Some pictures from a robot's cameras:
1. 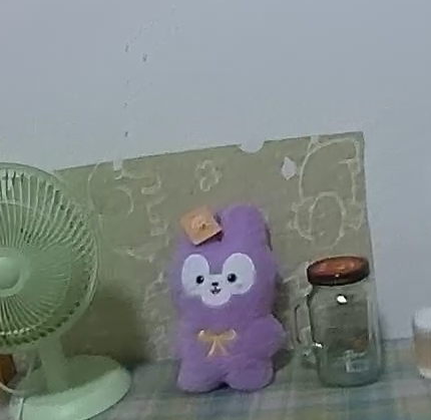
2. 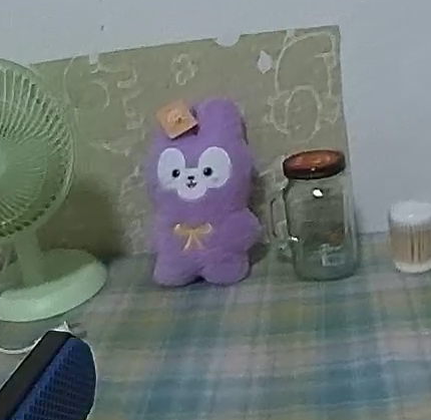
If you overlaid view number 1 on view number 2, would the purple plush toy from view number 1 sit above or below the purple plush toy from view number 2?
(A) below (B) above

(A) below

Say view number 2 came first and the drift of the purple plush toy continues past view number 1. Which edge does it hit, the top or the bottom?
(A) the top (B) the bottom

(B) the bottom

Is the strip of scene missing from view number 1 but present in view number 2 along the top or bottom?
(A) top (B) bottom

(B) bottom

